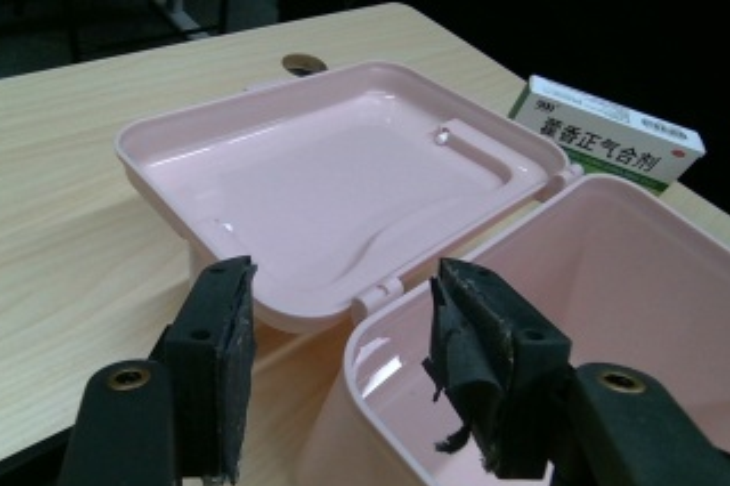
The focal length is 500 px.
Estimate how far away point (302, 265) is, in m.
0.227
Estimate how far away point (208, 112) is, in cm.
27.7
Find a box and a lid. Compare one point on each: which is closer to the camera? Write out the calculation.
Box: pixel (621, 142), depth ≈ 39.4 cm
Lid: pixel (331, 174), depth ≈ 28.3 cm
Compare the depths: 28.3 < 39.4
Closer to the camera: lid
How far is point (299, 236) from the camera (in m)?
0.243
